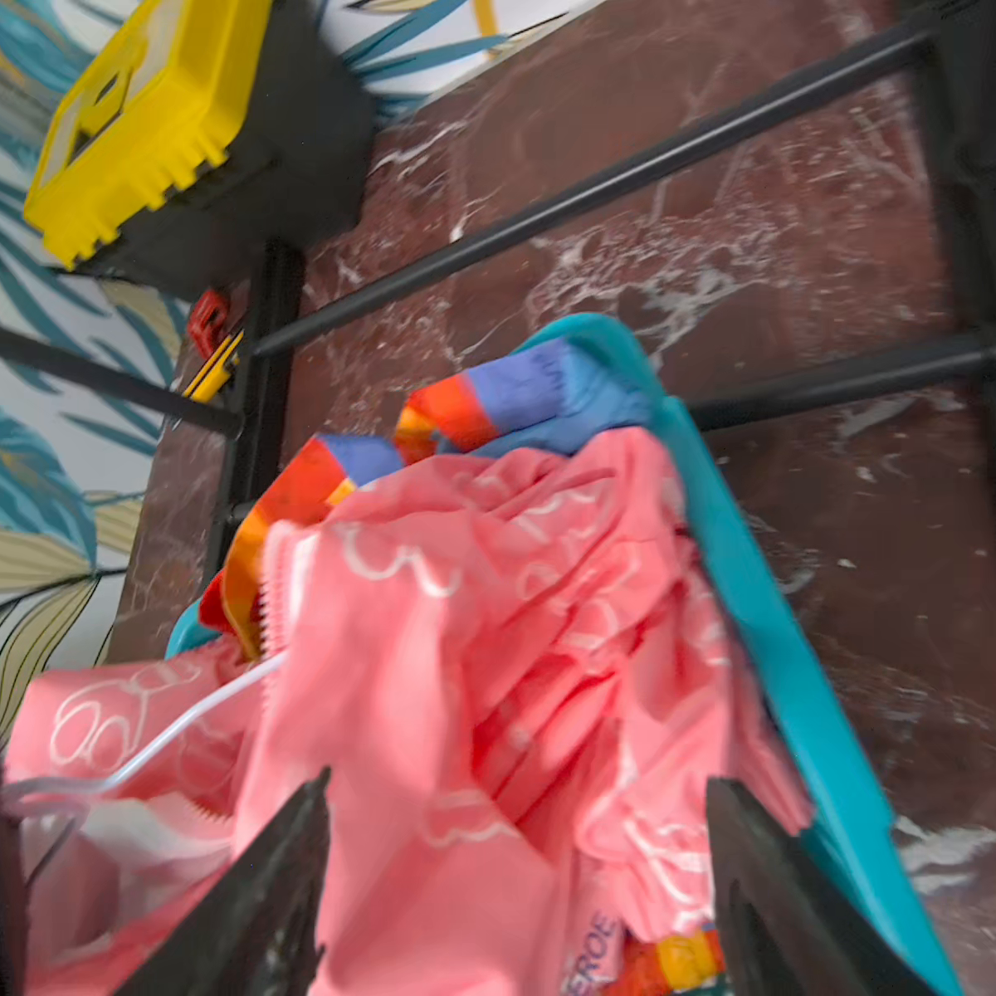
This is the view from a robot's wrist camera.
**Question:** If the gripper moves 6 centimetres in the direction it points, is it still short of the teal basket at pixel (847, 838), or not? Write 1 for yes and 0 for no.
**Answer:** 0

**Question:** To point directly at the teal basket at pixel (847, 838), which way does the arm need to shift in the wrist camera view, upward or downward?
**Answer:** down

**Question:** What side-to-side motion aligns the claw with the teal basket at pixel (847, 838), in centimetres?
**Answer:** right by 8.9

